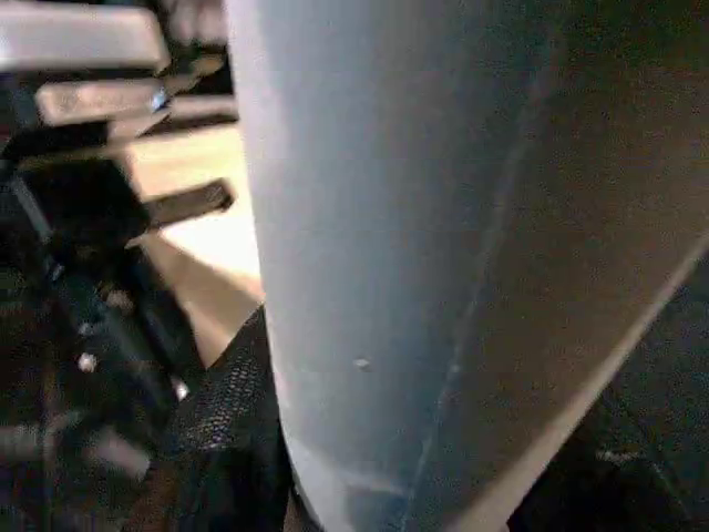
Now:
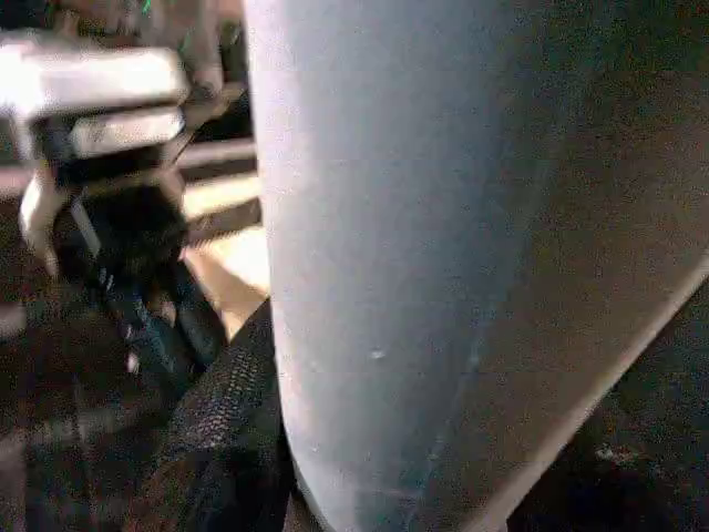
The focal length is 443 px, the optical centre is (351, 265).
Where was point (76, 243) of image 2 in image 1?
[26, 235]
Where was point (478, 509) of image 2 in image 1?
on the gripper
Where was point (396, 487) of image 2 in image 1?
moved
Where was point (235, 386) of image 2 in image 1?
on the gripper
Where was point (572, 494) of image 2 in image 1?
on the gripper
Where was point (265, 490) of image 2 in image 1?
on the gripper
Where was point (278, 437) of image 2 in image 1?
on the gripper
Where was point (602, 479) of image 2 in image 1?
on the gripper
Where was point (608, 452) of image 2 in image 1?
on the gripper
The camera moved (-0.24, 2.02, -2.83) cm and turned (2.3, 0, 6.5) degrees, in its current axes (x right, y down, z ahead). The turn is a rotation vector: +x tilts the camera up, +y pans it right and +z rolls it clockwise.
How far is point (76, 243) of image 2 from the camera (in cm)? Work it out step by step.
Same point in image 1: (26, 235)
Lens distortion: small
With the camera's turn undone = (26, 235) rotated by (-2.3, 0, -6.5) degrees = (26, 290)
Disparity in x = 26 − 76 = -50 px
Pixels from centre = 26 − 351 = -325 px
Depth = (focal length × move right − pixels from centre × move ahead) / disparity = (443 × (-0.24) − (-325) × (-2.83)) / (-50) = (-106.32 − 919.75) / (-50) = -1026.07 / (-50) = 20.5 cm
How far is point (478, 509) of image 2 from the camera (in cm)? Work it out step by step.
Same point in image 1: it moves with the camera, so can't triangulate
Depth ≈ 6.9 cm
